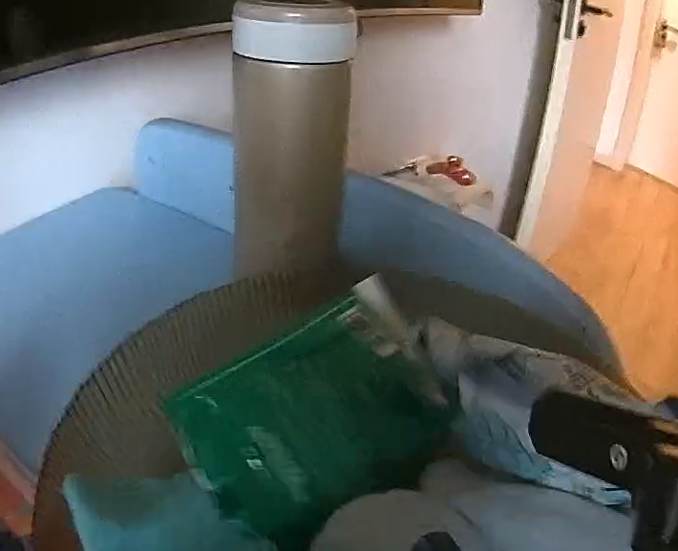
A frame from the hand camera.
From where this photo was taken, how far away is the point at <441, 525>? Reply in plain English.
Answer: Estimated at 200 millimetres.
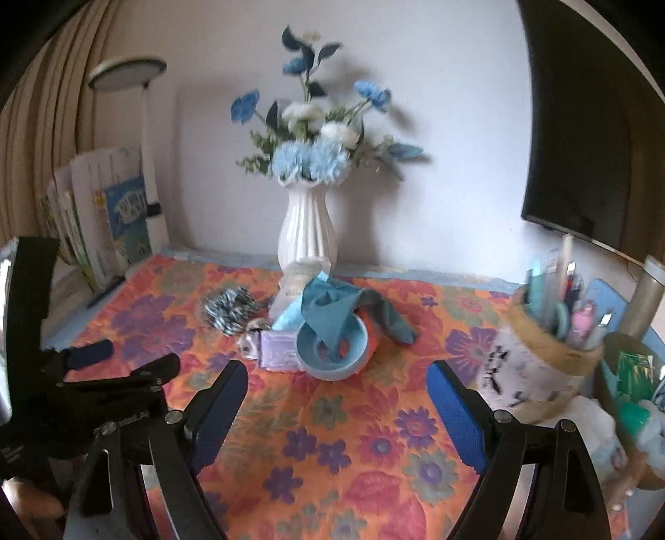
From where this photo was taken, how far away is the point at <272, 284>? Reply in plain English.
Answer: Estimated at 409 millimetres.
